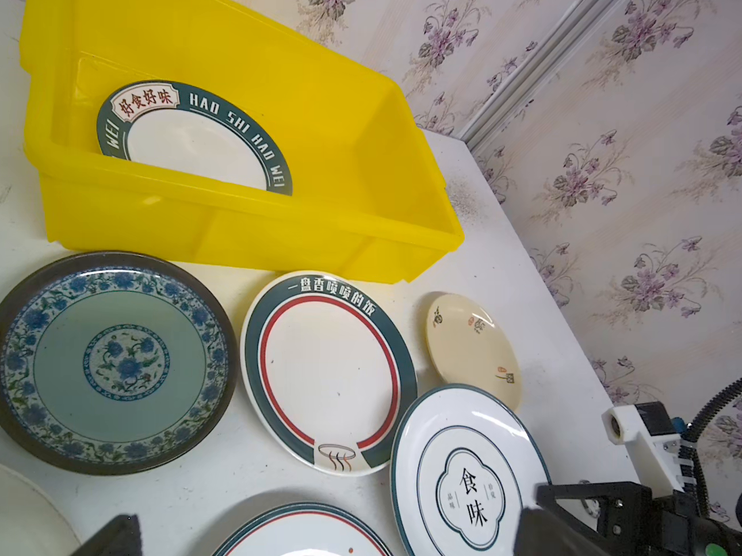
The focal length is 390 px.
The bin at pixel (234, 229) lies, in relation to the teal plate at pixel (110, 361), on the right side of it in the image.
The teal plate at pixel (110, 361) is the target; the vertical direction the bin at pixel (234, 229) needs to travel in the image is down.
